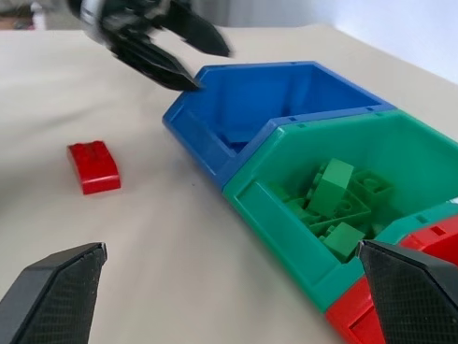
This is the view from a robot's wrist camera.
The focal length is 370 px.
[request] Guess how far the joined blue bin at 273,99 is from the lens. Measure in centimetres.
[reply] That's 39 cm.
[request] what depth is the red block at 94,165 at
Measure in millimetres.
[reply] That's 309 mm.
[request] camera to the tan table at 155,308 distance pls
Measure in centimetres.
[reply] 23 cm from the camera.
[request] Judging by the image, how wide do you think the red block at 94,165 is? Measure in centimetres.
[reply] I'd say 3 cm.
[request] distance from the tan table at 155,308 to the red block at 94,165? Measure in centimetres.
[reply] I get 14 cm.
